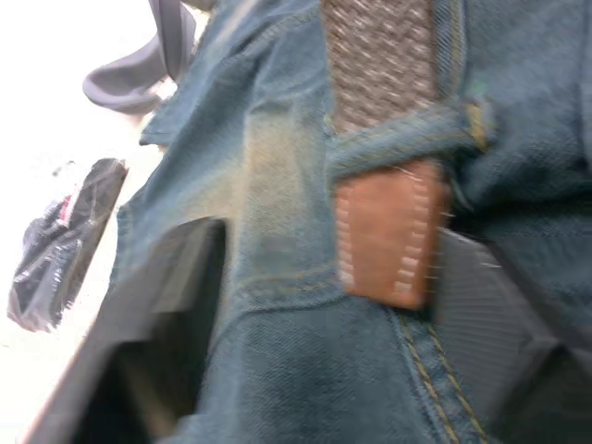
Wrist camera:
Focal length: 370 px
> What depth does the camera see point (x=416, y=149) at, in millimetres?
Its depth is about 85 mm.
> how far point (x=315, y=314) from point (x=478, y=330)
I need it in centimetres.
Roughly 4.7 cm.
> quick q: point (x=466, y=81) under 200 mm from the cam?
Yes
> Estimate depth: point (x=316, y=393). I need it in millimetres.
Roughly 94 mm.
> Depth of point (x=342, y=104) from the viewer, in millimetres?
About 98 mm from the camera.
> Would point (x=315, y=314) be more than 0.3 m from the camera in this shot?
No
